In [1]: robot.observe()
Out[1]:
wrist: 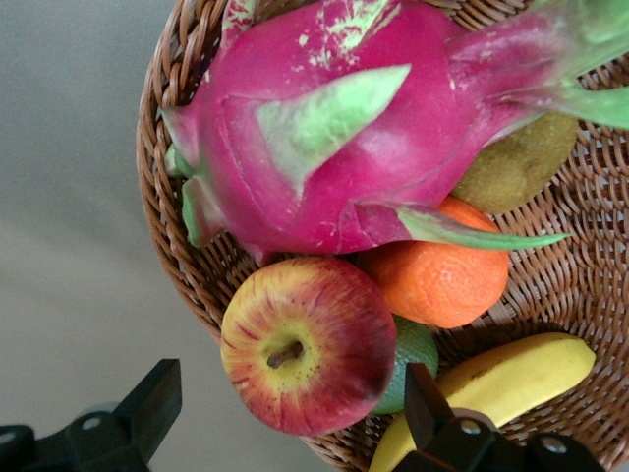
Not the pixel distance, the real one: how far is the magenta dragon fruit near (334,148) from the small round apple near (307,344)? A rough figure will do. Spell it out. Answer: seven centimetres
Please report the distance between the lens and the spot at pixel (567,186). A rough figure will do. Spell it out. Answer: twenty-two centimetres
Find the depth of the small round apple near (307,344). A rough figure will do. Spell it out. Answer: fourteen centimetres
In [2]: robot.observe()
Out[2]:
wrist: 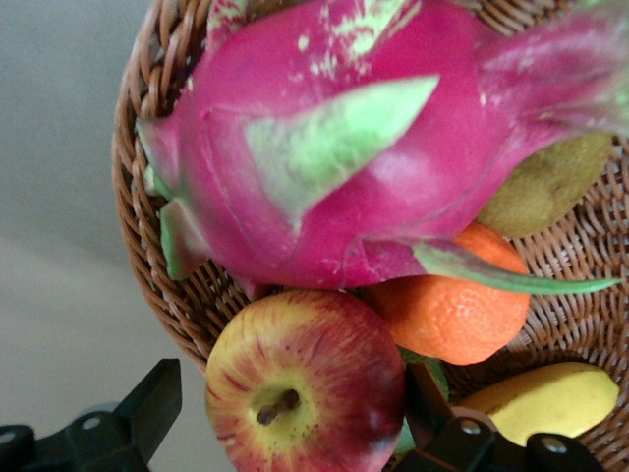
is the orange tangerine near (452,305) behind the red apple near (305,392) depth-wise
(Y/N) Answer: Y
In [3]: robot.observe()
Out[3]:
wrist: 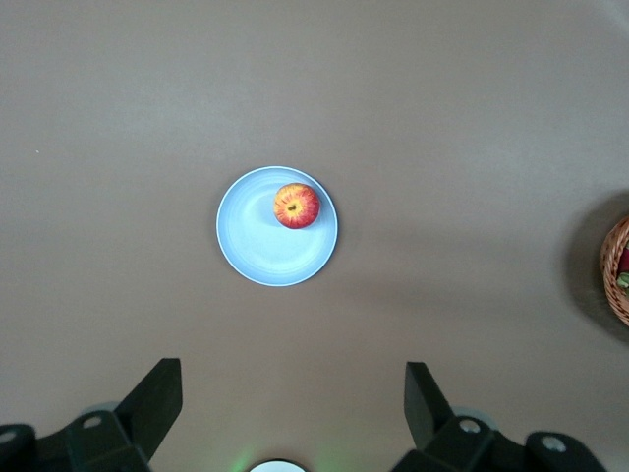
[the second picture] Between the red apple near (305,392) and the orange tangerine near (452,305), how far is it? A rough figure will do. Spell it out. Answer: seven centimetres
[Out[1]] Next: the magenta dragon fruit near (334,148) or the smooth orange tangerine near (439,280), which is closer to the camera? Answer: the magenta dragon fruit
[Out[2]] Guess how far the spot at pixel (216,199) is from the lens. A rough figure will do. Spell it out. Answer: eleven centimetres
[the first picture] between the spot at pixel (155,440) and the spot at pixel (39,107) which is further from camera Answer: the spot at pixel (39,107)
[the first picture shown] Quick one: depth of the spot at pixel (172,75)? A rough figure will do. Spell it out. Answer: fifteen centimetres
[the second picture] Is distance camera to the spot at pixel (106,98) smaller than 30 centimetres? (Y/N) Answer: Y
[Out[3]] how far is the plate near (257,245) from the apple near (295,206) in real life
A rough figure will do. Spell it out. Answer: eleven centimetres
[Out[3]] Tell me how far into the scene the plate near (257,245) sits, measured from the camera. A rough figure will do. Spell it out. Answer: sixty-five centimetres
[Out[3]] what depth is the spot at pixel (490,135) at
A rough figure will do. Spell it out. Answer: sixty-two centimetres
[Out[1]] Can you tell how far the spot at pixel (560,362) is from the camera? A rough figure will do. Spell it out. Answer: twenty-three centimetres
